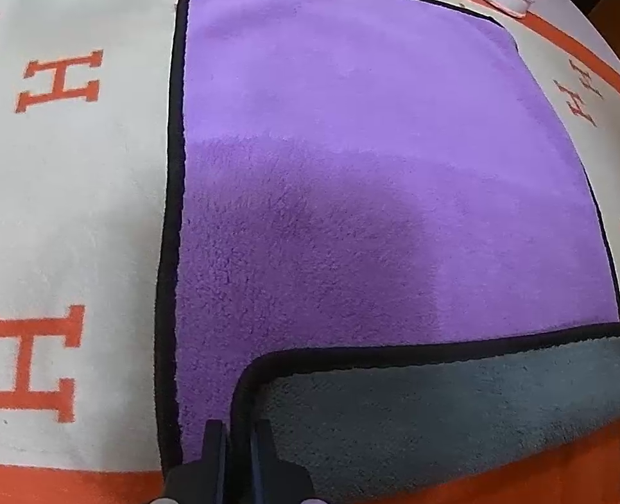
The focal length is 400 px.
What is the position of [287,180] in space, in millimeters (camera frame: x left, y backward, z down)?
(9, -167, -30)

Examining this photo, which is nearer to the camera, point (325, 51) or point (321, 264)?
point (321, 264)

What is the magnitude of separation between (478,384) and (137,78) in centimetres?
21.6

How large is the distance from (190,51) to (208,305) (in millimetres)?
140

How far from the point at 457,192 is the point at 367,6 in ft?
0.517

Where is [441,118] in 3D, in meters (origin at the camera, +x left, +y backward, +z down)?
(-0.079, -0.215, -0.080)

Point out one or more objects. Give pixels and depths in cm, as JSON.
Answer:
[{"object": "grey strip", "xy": [438, 406], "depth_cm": 14.2}, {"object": "purple towel", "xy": [361, 155], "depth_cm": 18.4}]

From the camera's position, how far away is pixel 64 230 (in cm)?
13.9

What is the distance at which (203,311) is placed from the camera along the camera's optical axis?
13.7 cm

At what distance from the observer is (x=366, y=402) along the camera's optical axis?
135 mm

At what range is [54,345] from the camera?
121 millimetres

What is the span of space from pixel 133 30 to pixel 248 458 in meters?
0.232

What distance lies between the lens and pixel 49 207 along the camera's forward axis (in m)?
0.141

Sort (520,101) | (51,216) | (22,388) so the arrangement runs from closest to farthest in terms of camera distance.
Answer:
(22,388) → (51,216) → (520,101)

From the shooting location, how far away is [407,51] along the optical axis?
0.233 meters

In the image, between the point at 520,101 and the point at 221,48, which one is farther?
the point at 520,101

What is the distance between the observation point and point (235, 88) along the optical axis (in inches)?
7.13

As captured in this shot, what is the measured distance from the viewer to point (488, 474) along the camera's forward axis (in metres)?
0.151
